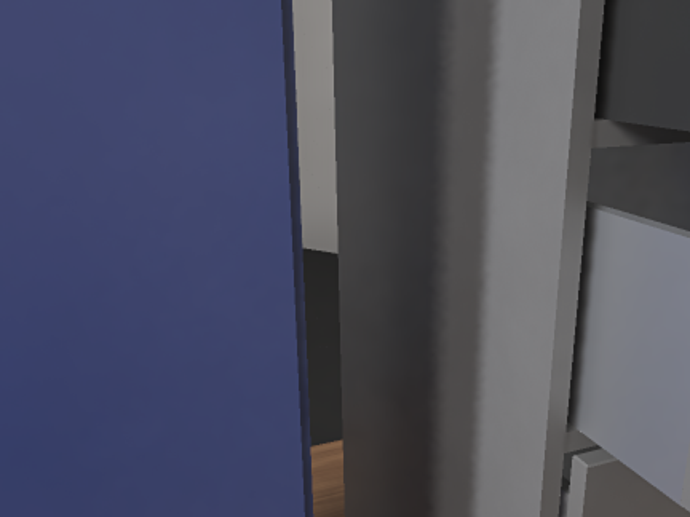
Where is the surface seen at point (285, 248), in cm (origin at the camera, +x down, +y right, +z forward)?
(-0.4, -2.6, 32.6)

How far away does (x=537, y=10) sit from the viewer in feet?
1.070

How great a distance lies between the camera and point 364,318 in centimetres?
58.1

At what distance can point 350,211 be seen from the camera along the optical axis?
0.586m

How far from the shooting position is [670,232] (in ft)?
0.944

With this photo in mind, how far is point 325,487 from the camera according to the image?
86.7 cm

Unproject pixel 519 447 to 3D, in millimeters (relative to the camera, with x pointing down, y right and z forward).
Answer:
(99, 92, 376)

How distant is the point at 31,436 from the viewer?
1.072 feet

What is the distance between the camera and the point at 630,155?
60.5 cm

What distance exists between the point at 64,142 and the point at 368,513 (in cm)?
44.2

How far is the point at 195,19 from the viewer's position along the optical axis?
0.296 metres

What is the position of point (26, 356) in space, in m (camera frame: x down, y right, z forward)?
(0.041, -0.132, 0.317)

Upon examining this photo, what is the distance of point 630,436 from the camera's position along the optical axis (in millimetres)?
322
